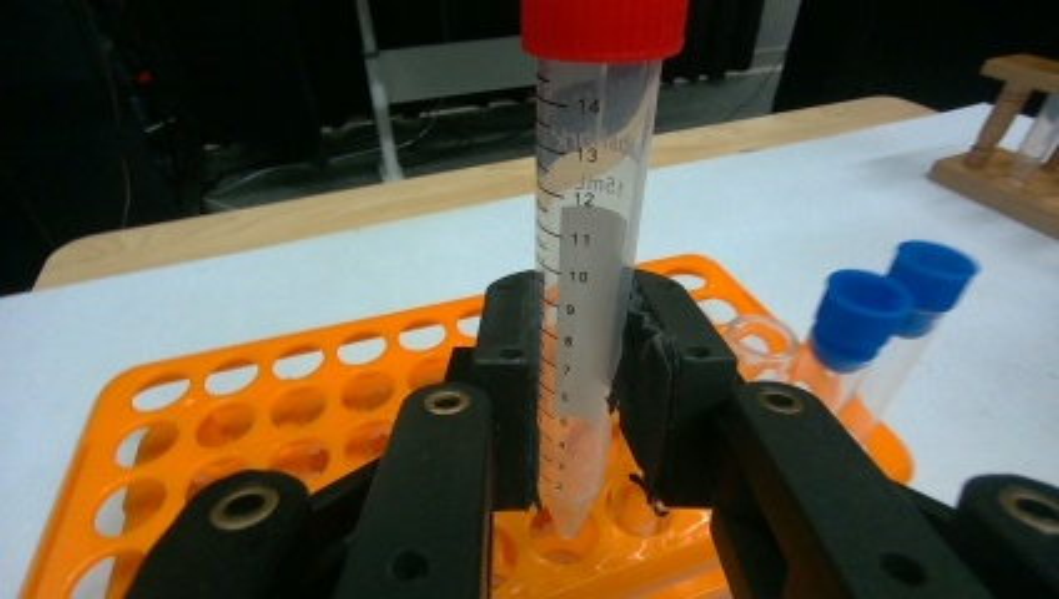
[request] Give me the depth of the orange rack at (x=285, y=403). I need it in inches.
[reply] 7.2
[request] Whats the length of the blue cap at (x=865, y=305)
I need it in inches.
[reply] 0.9
[request] What's the camera depth reading for the red cap at (x=575, y=31)? I need it in inches.
[reply] 2.4
